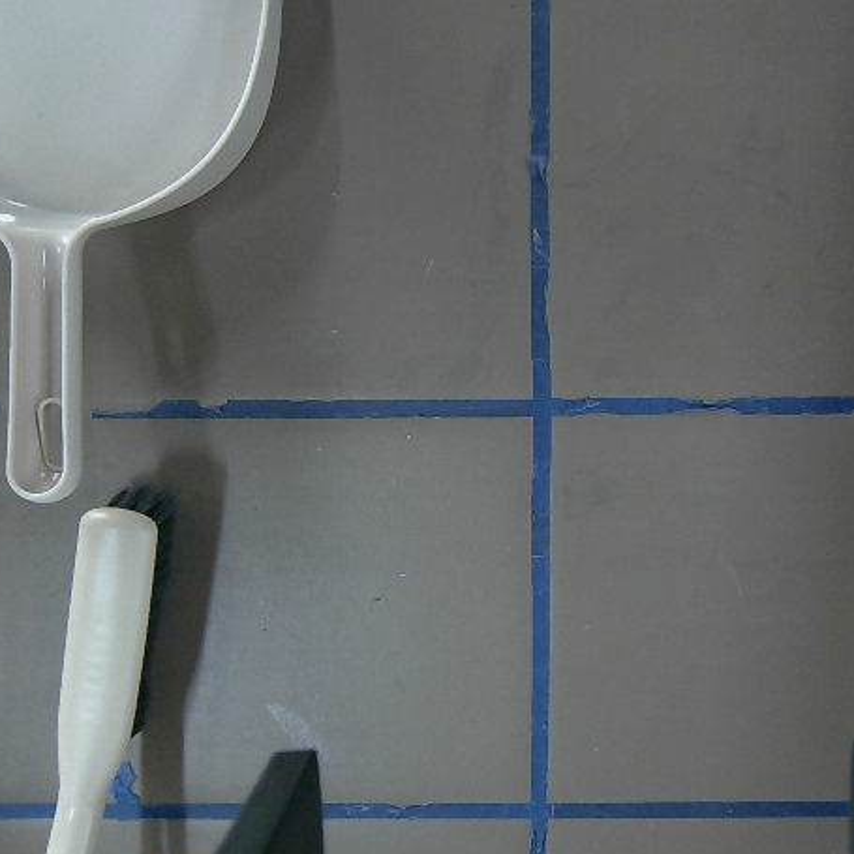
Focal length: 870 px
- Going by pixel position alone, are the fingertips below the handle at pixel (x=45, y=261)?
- yes
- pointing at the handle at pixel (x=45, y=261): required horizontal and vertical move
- left by 9.1 inches, up by 4.6 inches
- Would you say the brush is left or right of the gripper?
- left
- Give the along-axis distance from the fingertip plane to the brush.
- 11.0 inches
